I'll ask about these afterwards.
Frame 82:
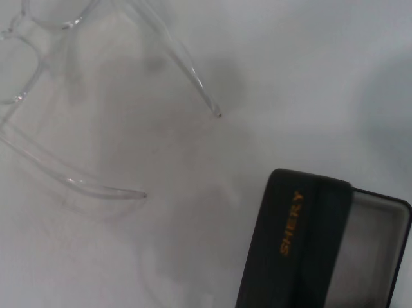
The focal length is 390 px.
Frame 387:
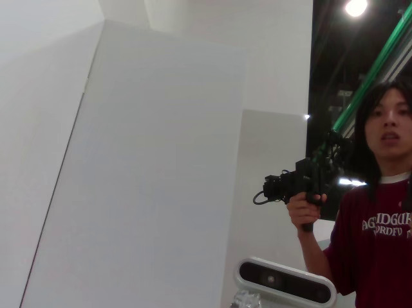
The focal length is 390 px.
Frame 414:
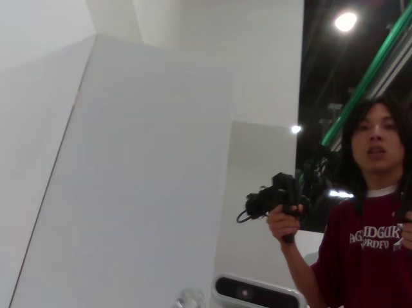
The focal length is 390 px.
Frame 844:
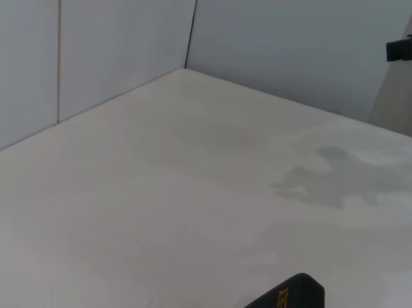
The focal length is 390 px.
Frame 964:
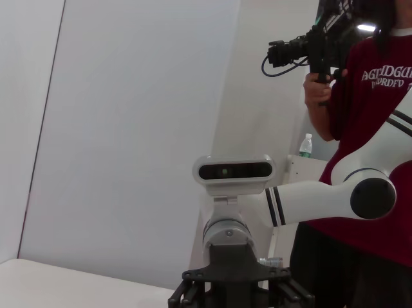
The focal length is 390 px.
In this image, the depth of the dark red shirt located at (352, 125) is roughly 110.5cm.
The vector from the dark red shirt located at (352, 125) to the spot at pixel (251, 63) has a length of 94.3cm.
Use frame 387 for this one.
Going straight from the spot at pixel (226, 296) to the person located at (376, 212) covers 89.5cm.
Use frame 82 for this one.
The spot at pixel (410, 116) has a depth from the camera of 24.2cm.
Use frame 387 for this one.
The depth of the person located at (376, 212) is 114.5cm.
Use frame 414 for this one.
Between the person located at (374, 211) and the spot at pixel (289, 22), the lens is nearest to the person located at (374, 211).
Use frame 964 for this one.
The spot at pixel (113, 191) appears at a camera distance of 94.0cm.
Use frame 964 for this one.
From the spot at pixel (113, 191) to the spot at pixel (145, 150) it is 12.3cm.
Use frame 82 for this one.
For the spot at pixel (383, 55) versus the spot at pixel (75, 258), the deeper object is the spot at pixel (75, 258).
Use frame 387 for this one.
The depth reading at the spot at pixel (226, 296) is 179.2cm.
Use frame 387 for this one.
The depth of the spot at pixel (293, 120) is 210.3cm.
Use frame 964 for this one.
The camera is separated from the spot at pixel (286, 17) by 193.5cm.
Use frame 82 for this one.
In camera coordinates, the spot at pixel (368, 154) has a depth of 24.7cm.
